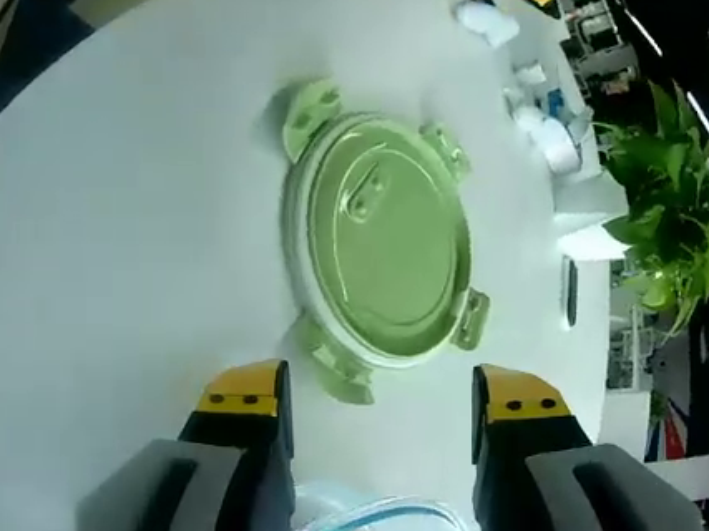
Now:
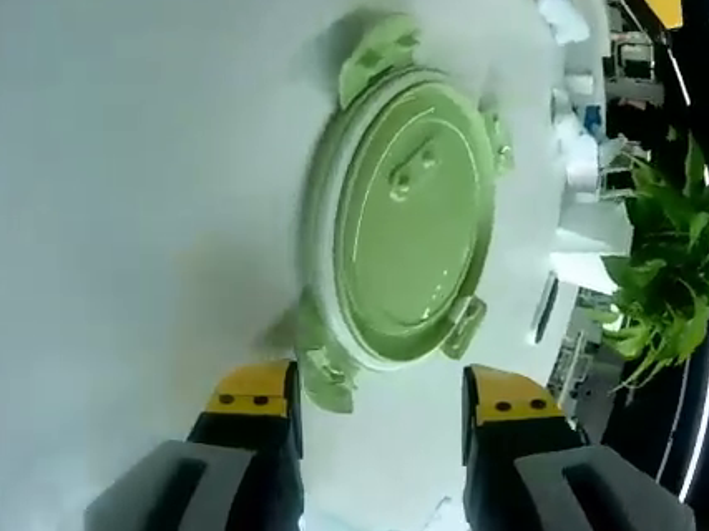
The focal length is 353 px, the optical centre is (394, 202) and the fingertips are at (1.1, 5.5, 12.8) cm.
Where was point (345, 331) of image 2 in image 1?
[346, 335]
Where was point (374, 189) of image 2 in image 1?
[338, 218]
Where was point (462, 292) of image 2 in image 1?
[457, 288]
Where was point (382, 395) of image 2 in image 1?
[400, 386]
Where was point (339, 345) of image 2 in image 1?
[344, 348]
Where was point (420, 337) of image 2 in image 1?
[425, 333]
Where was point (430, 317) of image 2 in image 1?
[430, 314]
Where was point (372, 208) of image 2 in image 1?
[341, 233]
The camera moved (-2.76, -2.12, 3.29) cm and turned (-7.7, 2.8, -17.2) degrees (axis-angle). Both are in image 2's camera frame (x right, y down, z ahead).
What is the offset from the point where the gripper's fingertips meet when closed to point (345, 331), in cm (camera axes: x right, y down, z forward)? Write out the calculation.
In image 1: (346, 335)
Lens distortion: small
With the camera's turn undone = (346, 335) rotated by (7.7, -2.8, 17.2) degrees = (301, 263)
Shift in y = 263 - 331 = -68 px
Pixels from centre = 263 - 202 = 61 px
Depth = (focal length * move down - pixels from centre * move ahead) / shift = (353 * (-2.12) - 61 * 3.29) / (-68) = (-748.36 - 200.69) / (-68) = -949.05 / (-68) = 14.0 cm
Right of the camera: about -2.1 cm
Down from the camera: about 5.4 cm
From the fingertips = (right, down, depth) - fingertips = (-2.1, 5.4, 14.0) - (1.1, 5.5, 12.8) = (-3.2, -0.1, 1.2) cm
Would the fingertips close on that exact spot? maybe
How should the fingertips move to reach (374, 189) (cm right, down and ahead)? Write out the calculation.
In image 1: (338, 218)
Lens distortion: small
With the camera's turn undone = (338, 218) rotated by (7.7, -2.8, 17.2) degrees = (325, 151)
Shift in x = 325 - 374 = -49 px
Pixels from centre = 325 - 394 = -69 px
Depth = (focal length * move right - pixels from centre * move ahead) / shift = (353 * (-2.76) - (-69) * 3.29) / (-49) = (-974.28 - (-227.01)) / (-49) = -747.27 / (-49) = 15.3 cm
Right of the camera = (x - centre x) * depth / focal length = (374 - 394) * 15.3 / 353 = -0.9 cm
Down from the camera = (y - centre y) * depth / focal length = (189 - 202) * 15.3 / 353 = -0.6 cm
From the fingertips = (right, down, depth) - fingertips = (-0.9, -0.6, 15.3) - (1.1, 5.5, 12.8) = (-2.0, -6.1, 2.5) cm
Would the fingertips close on that exact spot? no
